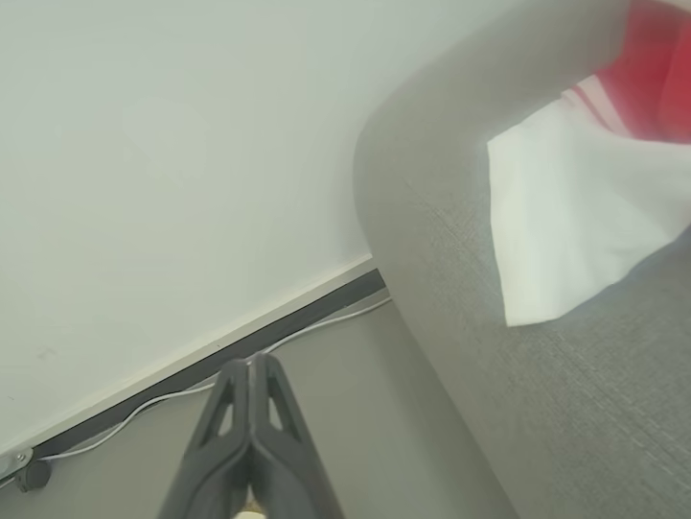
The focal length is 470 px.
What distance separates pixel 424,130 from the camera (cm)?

approximately 42.4 centimetres

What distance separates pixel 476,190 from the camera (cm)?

approximately 33.1 centimetres

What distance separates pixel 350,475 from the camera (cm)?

approximately 60.4 centimetres

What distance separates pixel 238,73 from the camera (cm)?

approximately 61.9 centimetres

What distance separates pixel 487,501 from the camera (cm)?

approximately 52.5 centimetres

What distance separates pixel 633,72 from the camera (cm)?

approximately 28.8 centimetres

